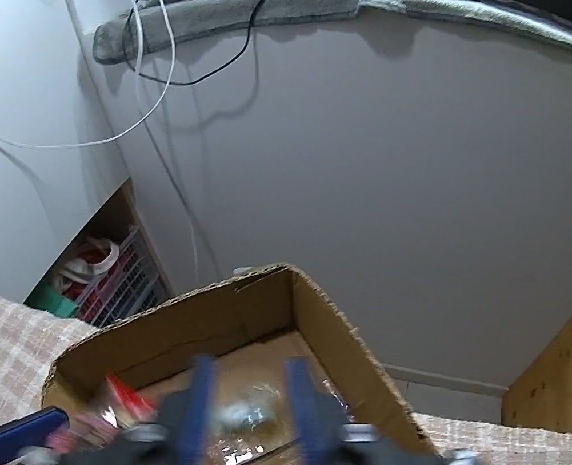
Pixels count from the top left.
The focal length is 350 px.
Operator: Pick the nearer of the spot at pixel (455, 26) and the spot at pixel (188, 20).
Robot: Out of the spot at pixel (455, 26) and the spot at pixel (188, 20), closest to the camera is the spot at pixel (455, 26).
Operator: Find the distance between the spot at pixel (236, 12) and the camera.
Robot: From the viewpoint of this photo, the spot at pixel (236, 12) is 40.2 centimetres away.
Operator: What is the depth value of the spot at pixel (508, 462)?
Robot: From the look of it, the spot at pixel (508, 462) is 15.4 centimetres from the camera.
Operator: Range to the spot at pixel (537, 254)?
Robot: The spot at pixel (537, 254) is at a depth of 49.0 centimetres.
